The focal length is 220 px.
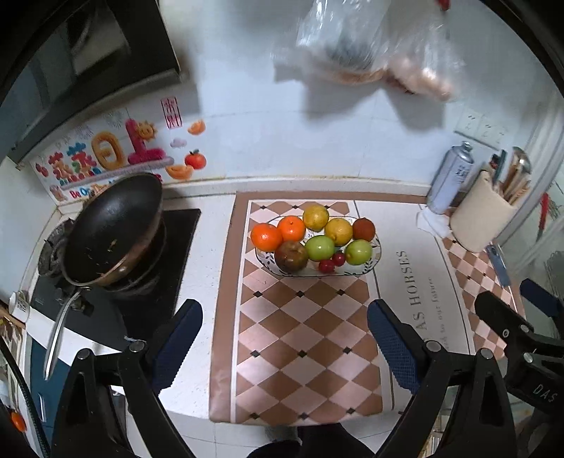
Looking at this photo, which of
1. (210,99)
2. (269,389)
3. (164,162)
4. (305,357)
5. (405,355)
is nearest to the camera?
(405,355)

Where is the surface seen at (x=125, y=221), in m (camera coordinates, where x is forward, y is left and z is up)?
(0.452, 0.410, 0.046)

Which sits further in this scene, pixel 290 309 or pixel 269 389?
pixel 290 309

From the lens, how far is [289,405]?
0.958 ft

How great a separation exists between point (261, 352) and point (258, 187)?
1.392 ft

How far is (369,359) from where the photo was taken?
0.337 meters

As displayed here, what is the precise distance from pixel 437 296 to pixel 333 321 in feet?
0.879

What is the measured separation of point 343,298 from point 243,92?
19.01 inches

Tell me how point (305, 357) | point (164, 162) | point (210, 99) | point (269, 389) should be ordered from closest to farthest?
1. point (269, 389)
2. point (305, 357)
3. point (210, 99)
4. point (164, 162)

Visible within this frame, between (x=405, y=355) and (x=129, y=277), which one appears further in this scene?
(x=129, y=277)

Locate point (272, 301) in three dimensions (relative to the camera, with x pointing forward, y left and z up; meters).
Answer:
(0.413, 0.022, -0.123)

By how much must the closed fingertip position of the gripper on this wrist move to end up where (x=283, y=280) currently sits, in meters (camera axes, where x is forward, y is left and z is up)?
(0.311, 0.000, -0.050)

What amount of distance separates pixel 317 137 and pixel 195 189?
0.370 metres

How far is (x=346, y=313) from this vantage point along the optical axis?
396mm

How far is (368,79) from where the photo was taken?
0.314 m

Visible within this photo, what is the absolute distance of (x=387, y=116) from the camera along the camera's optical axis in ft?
1.362

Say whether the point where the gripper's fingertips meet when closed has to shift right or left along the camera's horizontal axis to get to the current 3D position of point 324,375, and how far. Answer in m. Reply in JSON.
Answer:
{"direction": "right", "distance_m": 0.073}

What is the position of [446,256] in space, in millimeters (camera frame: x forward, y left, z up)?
(466, -443, -46)

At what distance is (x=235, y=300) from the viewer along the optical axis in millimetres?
414

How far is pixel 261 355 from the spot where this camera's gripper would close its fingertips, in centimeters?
28.2

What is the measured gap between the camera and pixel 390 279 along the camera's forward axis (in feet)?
1.429

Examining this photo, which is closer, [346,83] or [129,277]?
[346,83]

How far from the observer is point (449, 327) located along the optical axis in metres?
0.352

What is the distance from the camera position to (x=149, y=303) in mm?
394

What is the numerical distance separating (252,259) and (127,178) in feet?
1.293

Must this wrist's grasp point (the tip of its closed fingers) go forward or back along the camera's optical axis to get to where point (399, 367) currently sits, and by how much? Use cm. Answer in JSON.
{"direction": "back", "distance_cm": 5.7}

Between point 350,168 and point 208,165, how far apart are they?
387 millimetres
